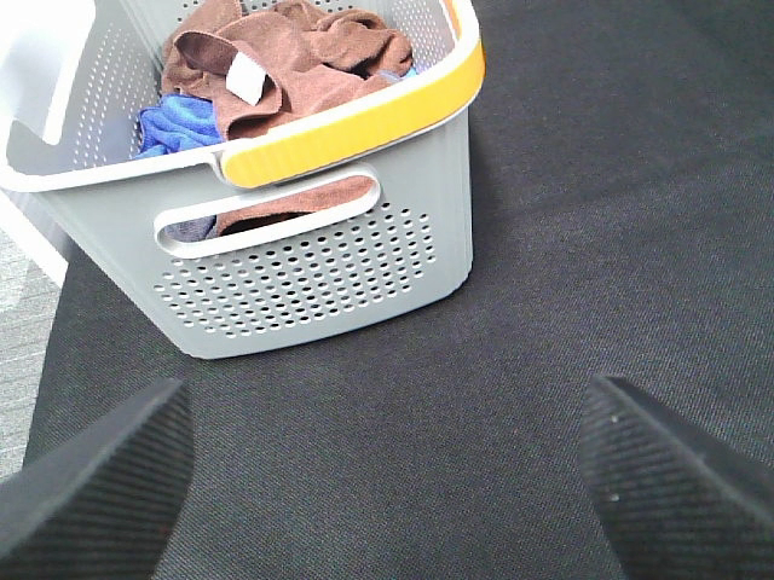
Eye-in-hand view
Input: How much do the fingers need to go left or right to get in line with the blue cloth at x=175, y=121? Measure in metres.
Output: That's 0.165 m left.
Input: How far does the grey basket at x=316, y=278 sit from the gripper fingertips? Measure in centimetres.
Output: The gap is 25.8 cm.
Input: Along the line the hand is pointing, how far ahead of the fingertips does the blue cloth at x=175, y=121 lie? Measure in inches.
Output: 15.8 in from the fingertips.
